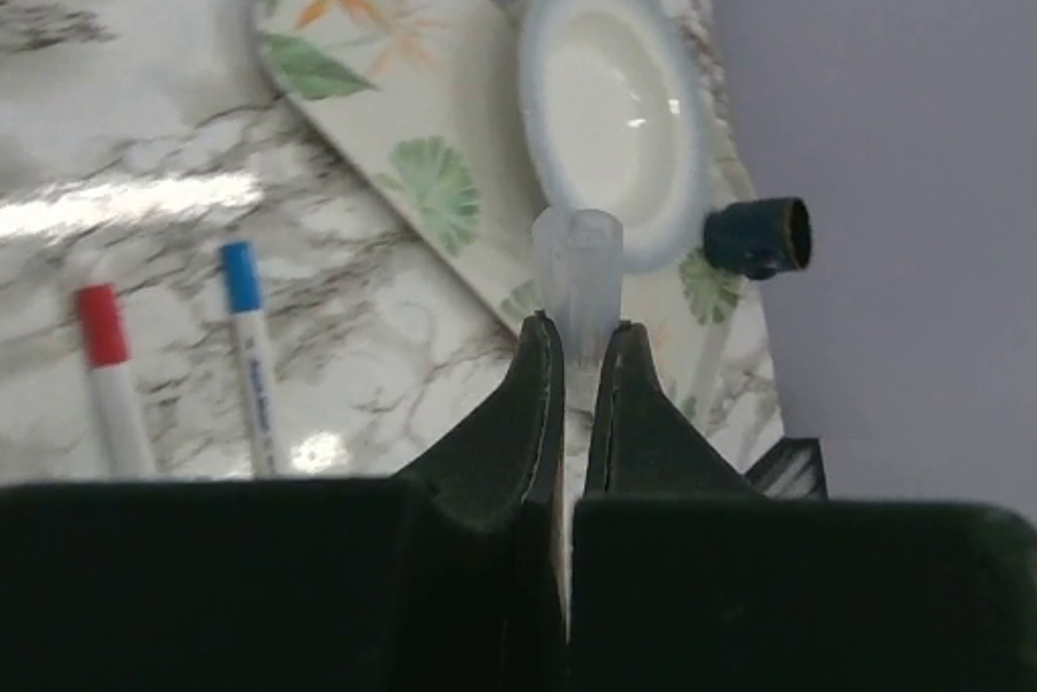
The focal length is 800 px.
Does the red cap near <98, 301> lie within pixel columns 0 to width / 2?
1) yes
2) no
1
Considering only the red cap near <98, 301> and the dark cup, is the dark cup in the background or the foreground?
1) the background
2) the foreground
1
Camera's view: is rightward or leftward the way to push the dark cup so it ends up touching the red cap near <98, 301>?
1) rightward
2) leftward
2
